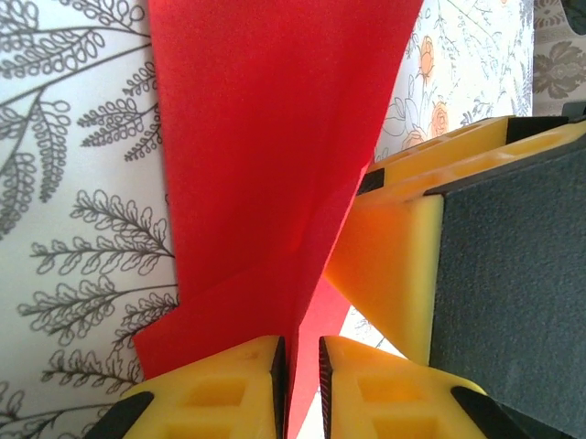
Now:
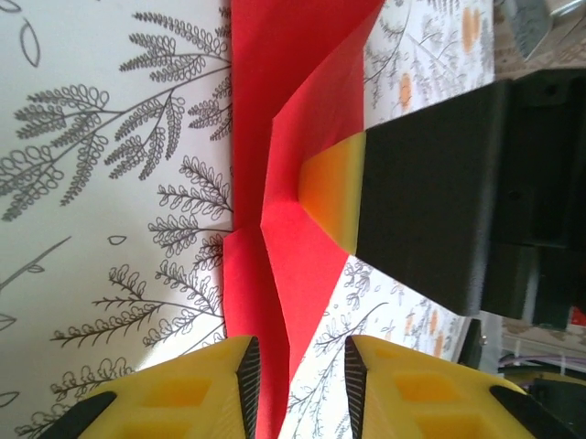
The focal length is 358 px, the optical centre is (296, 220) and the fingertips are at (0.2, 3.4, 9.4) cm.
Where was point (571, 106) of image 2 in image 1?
out of view
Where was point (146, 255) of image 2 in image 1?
[19, 353]
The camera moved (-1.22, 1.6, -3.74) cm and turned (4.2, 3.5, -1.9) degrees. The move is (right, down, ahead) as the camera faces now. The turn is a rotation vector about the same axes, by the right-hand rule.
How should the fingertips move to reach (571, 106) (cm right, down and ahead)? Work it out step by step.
Match in image 1: out of view, so can't triangulate
Estimated depth: about 8.5 cm
Right of the camera = (x - centre x) * depth / focal length = (571 - 296) * 8.5 / 358 = 6.5 cm
Down from the camera = (y - centre y) * depth / focal length = (106 - 220) * 8.5 / 358 = -2.7 cm
From the fingertips = (right, down, depth) - fingertips = (6.5, -2.7, 8.5) - (0.2, 3.4, 9.4) = (6.3, -6.1, -0.9) cm
Between the fingers? no
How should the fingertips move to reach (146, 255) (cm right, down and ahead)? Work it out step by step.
Match in image 1: (19, 353)
Lens distortion: small
With the camera's turn undone = (19, 353) rotated by (-4.2, -3.5, 1.9) degrees = (-32, 381)
Shift in x = -32 - 146 = -178 px
Pixels from centre = -32 - 296 = -328 px
Depth = (focal length * move right - pixels from centre * move ahead) / shift = (358 * (-1.22) - (-328) * (-3.74)) / (-178) = (-436.76 - 1226.72) / (-178) = -1663.48 / (-178) = 9.3 cm
Right of the camera = (x - centre x) * depth / focal length = (146 - 296) * 9.3 / 358 = -3.9 cm
Down from the camera = (y - centre y) * depth / focal length = (255 - 220) * 9.3 / 358 = 0.9 cm
From the fingertips = (right, down, depth) - fingertips = (-3.9, 0.9, 9.3) - (0.2, 3.4, 9.4) = (-4.1, -2.5, -0.1) cm
Between the fingers? no
